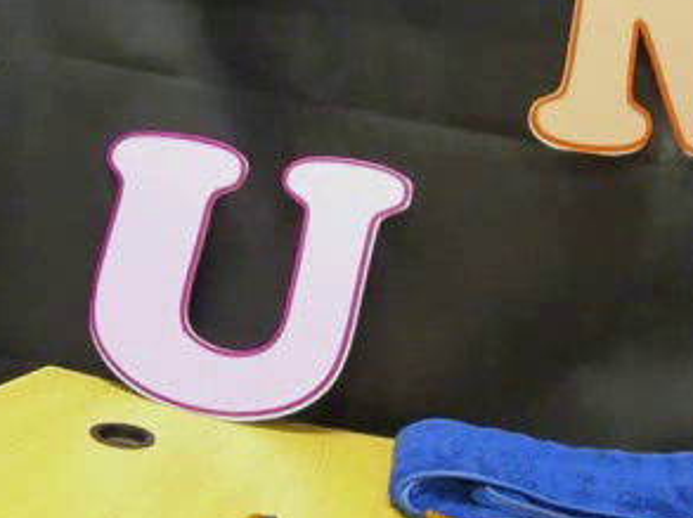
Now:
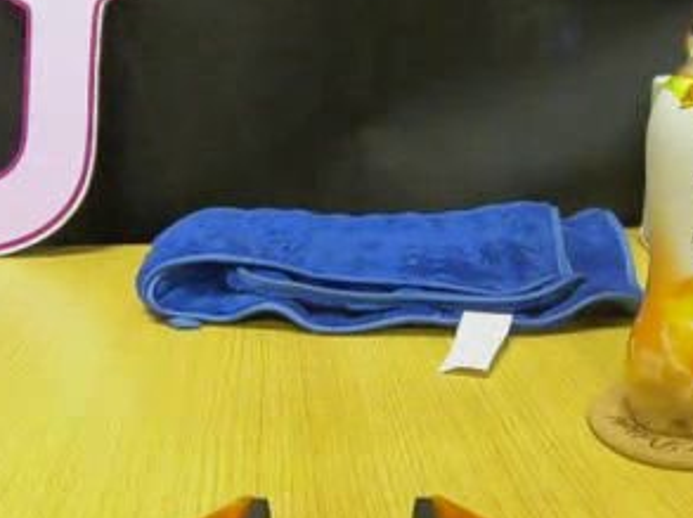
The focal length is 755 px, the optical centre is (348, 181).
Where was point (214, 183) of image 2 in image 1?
[442, 393]
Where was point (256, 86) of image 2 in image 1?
[504, 316]
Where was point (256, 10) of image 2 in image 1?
[520, 249]
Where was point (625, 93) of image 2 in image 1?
out of view
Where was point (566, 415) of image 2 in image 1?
out of view
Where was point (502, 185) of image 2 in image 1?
out of view
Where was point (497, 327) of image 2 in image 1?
out of view
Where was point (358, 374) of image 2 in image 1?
out of view
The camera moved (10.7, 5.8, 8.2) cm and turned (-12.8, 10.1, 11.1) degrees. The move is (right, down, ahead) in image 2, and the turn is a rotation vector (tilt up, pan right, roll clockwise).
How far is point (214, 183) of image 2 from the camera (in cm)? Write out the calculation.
Match in image 1: (442, 393)
Lens distortion: too large to triangulate
Depth by eye: about 63.0 cm
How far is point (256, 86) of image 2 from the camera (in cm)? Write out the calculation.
Match in image 1: (504, 316)
Lens distortion: too large to triangulate
Depth by eye: about 61.2 cm
